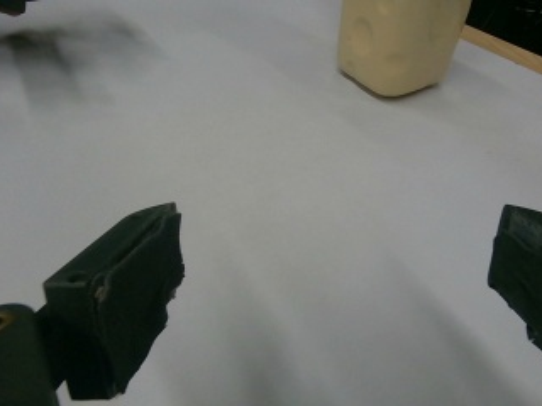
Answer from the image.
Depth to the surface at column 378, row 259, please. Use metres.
0.202
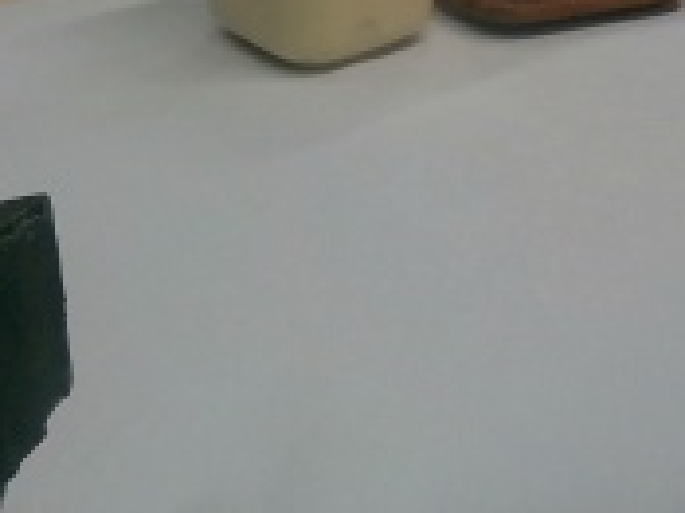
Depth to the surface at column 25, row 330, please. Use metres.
0.082
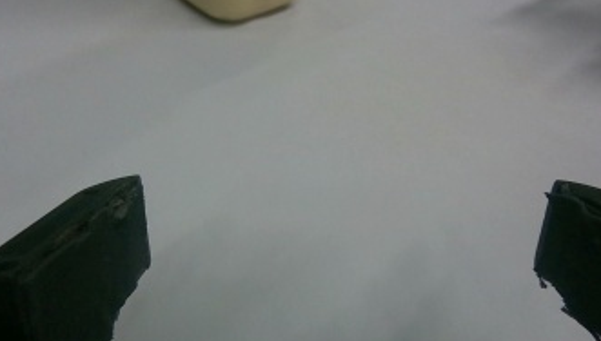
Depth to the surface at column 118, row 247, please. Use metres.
0.078
